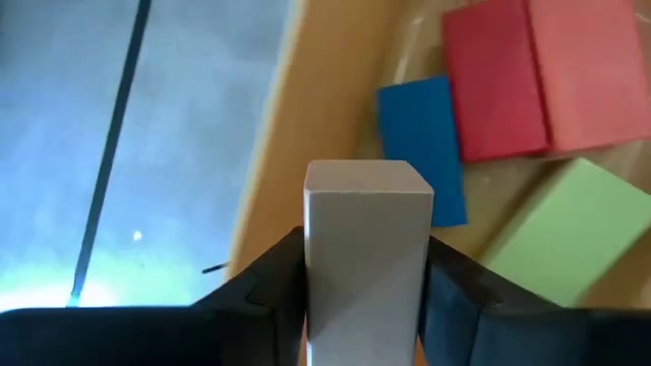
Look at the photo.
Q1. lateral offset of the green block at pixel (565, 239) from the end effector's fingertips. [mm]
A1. 70 mm right

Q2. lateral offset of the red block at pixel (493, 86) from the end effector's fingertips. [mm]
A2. 49 mm right

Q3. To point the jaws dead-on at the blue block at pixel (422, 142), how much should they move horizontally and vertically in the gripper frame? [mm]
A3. 27 mm right; 27 mm up

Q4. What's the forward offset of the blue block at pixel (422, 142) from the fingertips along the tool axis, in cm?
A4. approx. 2.9 cm

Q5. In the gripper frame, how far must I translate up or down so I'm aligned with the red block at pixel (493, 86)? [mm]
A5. 49 mm up

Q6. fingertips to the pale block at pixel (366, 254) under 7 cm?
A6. yep

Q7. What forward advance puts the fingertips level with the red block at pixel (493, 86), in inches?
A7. approx. 1.0 in

